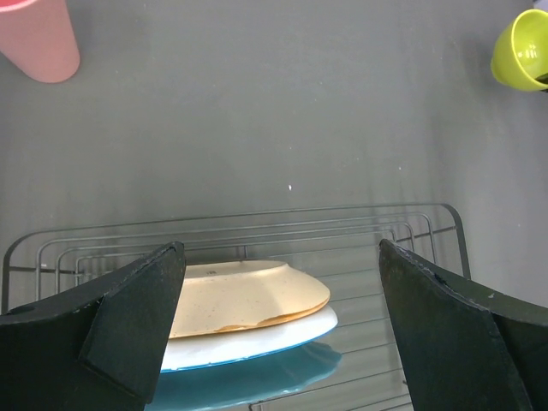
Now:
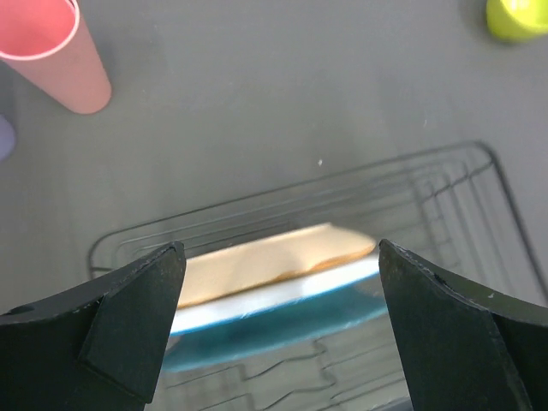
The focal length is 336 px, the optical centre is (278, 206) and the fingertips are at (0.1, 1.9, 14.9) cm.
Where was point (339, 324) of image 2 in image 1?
[279, 390]
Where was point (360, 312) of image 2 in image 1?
[305, 376]
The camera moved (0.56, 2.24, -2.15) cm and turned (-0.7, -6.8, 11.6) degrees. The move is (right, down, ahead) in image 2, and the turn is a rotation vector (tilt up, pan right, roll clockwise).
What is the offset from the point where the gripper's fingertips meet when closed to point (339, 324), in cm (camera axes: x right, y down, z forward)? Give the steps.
Same point in image 1: (279, 390)
Lens distortion: small
Without the rotation = (279, 390) rotated by (0.7, 6.8, -11.6) degrees = (356, 379)
Shift in y = 379 - 324 = 55 px
Pixels from centre = 379 - 206 = 173 px
Depth = (focal length * move down - pixels from centre * move ahead) / shift = (336 * 2.24 - 173 * (-2.15)) / 55 = (752.64 - (-371.95)) / 55 = 1124.59 / 55 = 20.4 cm
Right of the camera = (x - centre x) * depth / focal length = (339 - 278) * 20.4 / 336 = 3.7 cm
Down from the camera = (y - centre y) * depth / focal length = (324 - 206) * 20.4 / 336 = 7.2 cm
From the fingertips = (right, down, depth) - fingertips = (3.7, 7.2, 20.4) - (0.1, 1.9, 14.9) = (3.6, 5.3, 5.5) cm
Would closing now pinch that exact spot? no
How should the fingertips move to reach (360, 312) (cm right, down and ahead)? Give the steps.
Same point in image 1: (305, 376)
Lens distortion: small
Without the rotation = (305, 376) rotated by (0.7, 6.8, -11.6) degrees = (379, 362)
Shift in y = 362 - 312 = 50 px
Pixels from centre = 362 - 206 = 156 px
Depth = (focal length * move down - pixels from centre * move ahead) / shift = (336 * 2.24 - 156 * (-2.15)) / 50 = (752.64 - (-335.4)) / 50 = 1088.04 / 50 = 21.8 cm
Right of the camera = (x - centre x) * depth / focal length = (360 - 278) * 21.8 / 336 = 5.3 cm
Down from the camera = (y - centre y) * depth / focal length = (312 - 206) * 21.8 / 336 = 6.9 cm
From the fingertips = (right, down, depth) - fingertips = (5.3, 6.9, 21.8) - (0.1, 1.9, 14.9) = (5.2, 5.0, 6.9) cm
Would closing now pinch that exact spot? no
